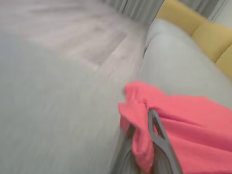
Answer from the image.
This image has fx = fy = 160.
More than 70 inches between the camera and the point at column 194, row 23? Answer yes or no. yes
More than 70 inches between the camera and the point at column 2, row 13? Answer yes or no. no
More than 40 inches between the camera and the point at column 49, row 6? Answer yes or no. yes
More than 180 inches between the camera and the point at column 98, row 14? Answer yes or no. no
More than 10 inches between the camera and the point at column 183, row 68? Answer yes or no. yes
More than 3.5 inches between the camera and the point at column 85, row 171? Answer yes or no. yes
